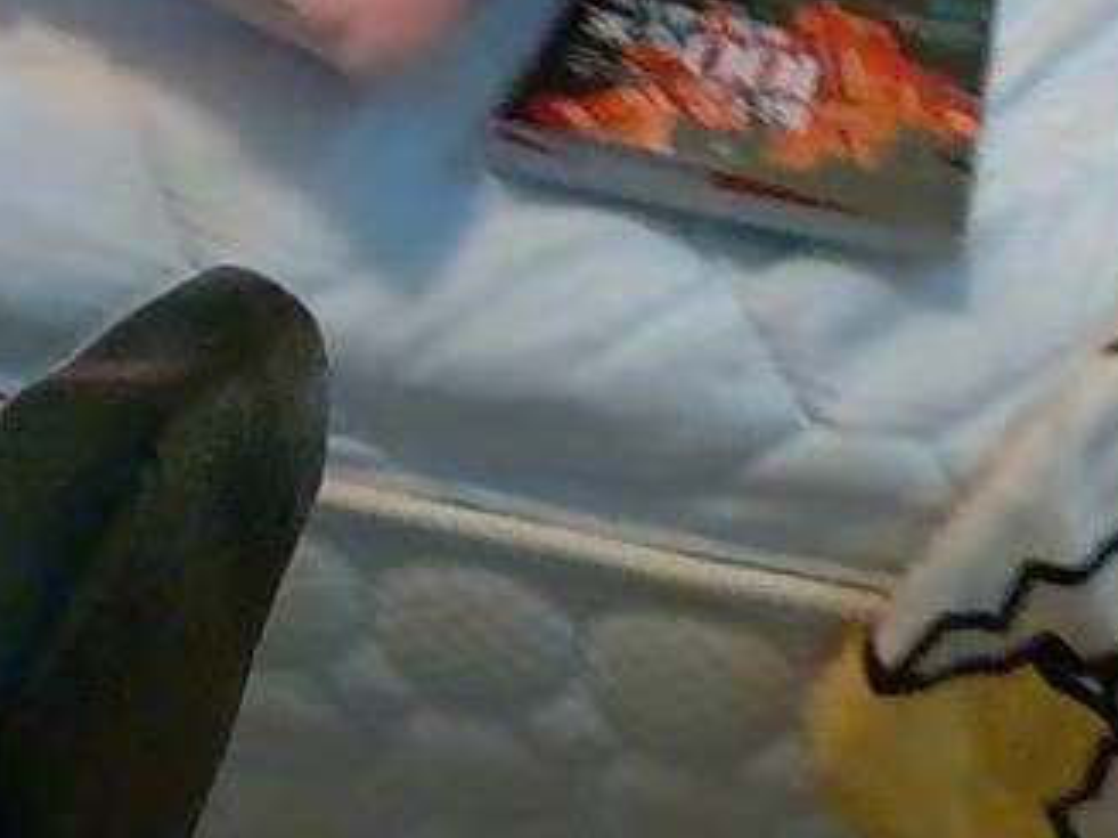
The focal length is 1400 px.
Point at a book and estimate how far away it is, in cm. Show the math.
Pixel: (764, 59)
Endpoints: (567, 19), (982, 88)
Apparent span = √((982 − 567)² + (88 − 19)²) = 421 px
True span ≈ 13.6 cm
Distance = focal length × true span / apparent span = 1400 × 13.6 / 421 = 45.2 cm
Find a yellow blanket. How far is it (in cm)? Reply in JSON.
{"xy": [1075, 709], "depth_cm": 36.4}
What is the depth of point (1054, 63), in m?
0.470
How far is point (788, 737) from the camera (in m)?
0.408
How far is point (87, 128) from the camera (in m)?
0.433
